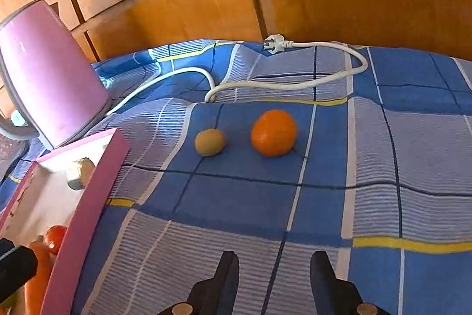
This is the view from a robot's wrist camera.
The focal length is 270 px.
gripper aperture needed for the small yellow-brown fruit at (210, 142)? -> 0.029 metres
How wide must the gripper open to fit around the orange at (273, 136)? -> 0.039 metres
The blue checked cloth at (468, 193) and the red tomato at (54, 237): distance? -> 0.347 metres
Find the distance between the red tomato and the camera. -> 0.176 metres
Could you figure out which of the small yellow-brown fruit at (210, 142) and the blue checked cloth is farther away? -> the small yellow-brown fruit
